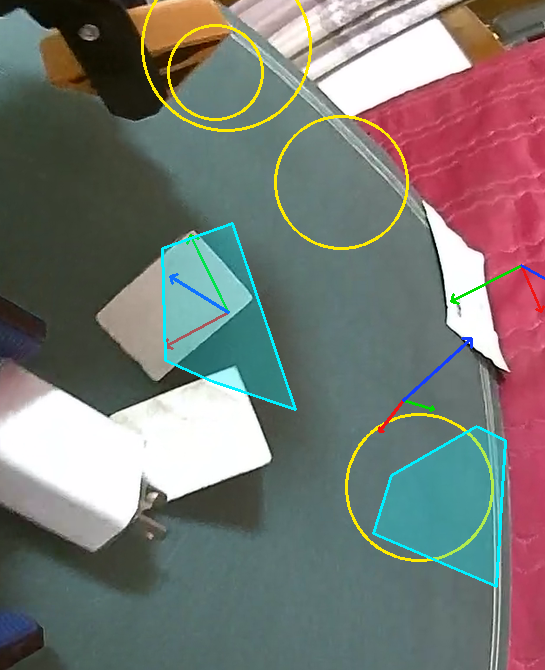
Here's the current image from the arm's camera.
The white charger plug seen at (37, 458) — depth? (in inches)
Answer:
Depth: 4.0 inches.
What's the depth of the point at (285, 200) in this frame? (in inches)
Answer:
It's 11.2 inches away.
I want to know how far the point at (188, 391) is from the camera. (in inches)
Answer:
I'd estimate 6.0 inches.
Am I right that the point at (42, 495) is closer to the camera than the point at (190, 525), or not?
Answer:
yes
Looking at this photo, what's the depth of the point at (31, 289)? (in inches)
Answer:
The depth is 5.8 inches.
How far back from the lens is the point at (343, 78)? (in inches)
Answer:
Approximately 67.7 inches.
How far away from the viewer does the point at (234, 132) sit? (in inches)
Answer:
Looks like 10.9 inches.
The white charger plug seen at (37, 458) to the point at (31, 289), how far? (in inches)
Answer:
Somewhere around 2.5 inches.
